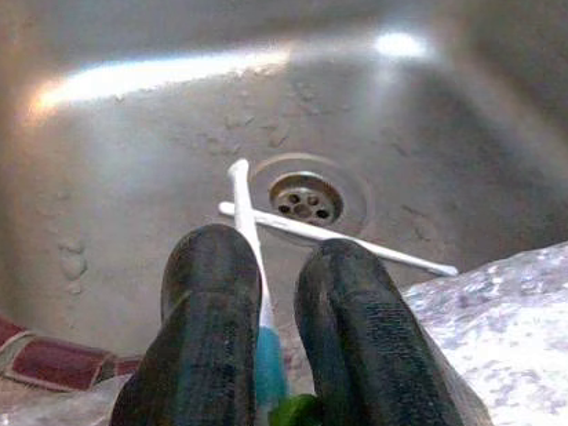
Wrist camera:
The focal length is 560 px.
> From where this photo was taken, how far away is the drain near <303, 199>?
38.5 cm
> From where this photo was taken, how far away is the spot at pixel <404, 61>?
48.5 cm
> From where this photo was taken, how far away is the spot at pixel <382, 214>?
38.5 cm
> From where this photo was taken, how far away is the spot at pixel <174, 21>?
40.1 cm
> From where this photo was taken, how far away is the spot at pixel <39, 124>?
34.7 cm
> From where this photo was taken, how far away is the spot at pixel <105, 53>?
38.7 cm
